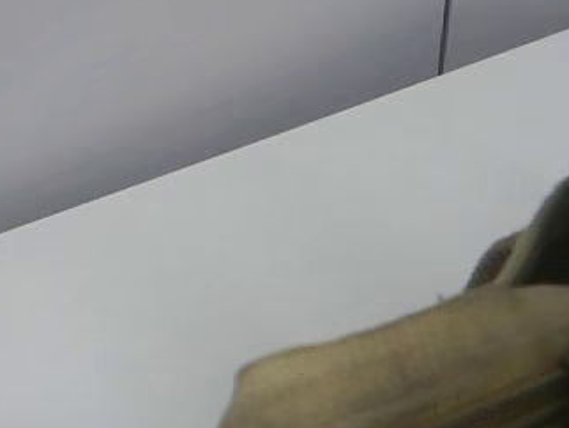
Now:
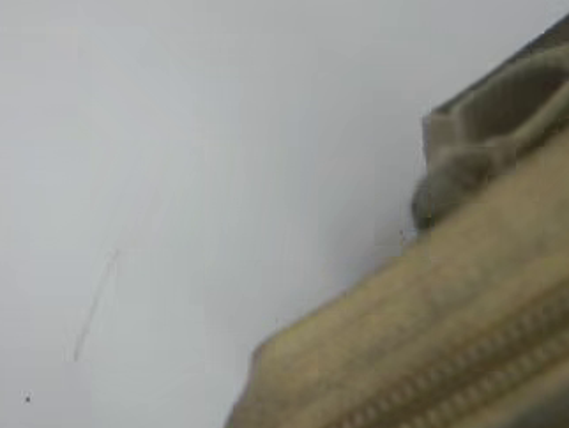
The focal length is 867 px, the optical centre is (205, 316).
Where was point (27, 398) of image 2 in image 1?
out of view
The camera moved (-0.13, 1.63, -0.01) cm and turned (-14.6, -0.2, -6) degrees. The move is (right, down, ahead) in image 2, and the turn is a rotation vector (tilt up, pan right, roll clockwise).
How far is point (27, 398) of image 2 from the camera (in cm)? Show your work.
Match in image 1: out of view, so can't triangulate
Depth by eye ≈ 31.2 cm
